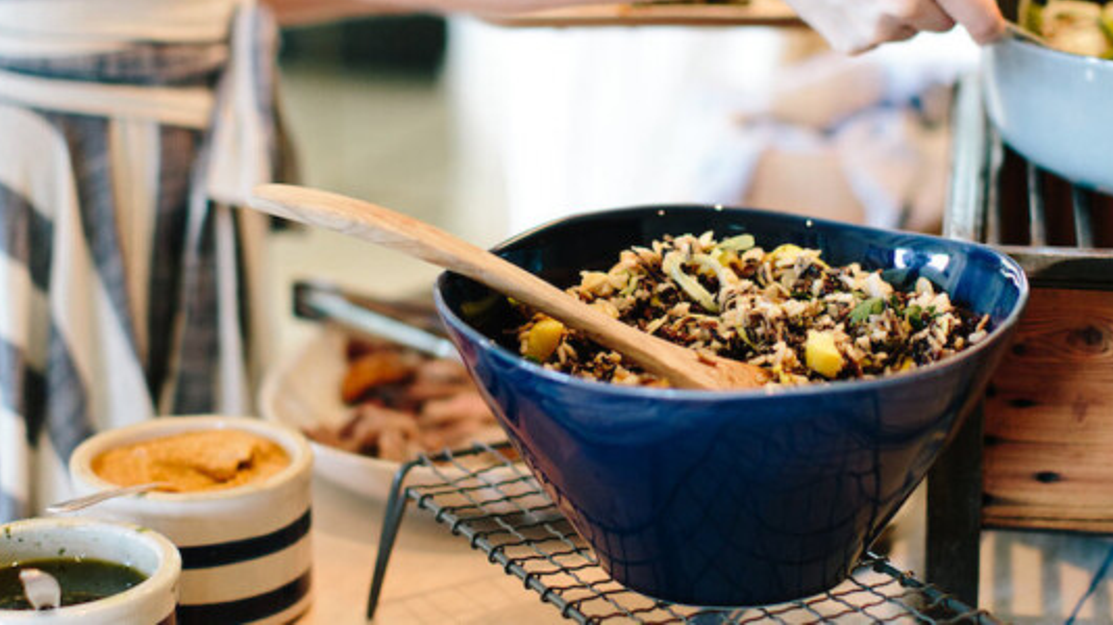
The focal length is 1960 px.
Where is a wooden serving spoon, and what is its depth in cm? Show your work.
Location: (505, 284)
Endpoints: (255, 188), (759, 384)
Size in pixels = sqrt((759 - 255)^2 + (384 - 188)^2) = 541 px
Real size: about 25.1 cm
Depth = focal length * real size / size in pixels = 1960 * 25.1 / 541 = 90.9 cm
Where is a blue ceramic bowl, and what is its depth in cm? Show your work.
Location: (732, 448)
Endpoints: (503, 423), (974, 403)
Size in pixels = sqrt((974 - 503)^2 + (423 - 403)^2) = 471 px
Real size: about 21.1 cm
Depth = focal length * real size / size in pixels = 1960 * 21.1 / 471 = 87.8 cm
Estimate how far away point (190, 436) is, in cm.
109.2
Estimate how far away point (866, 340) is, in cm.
94.3
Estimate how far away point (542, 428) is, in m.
0.88
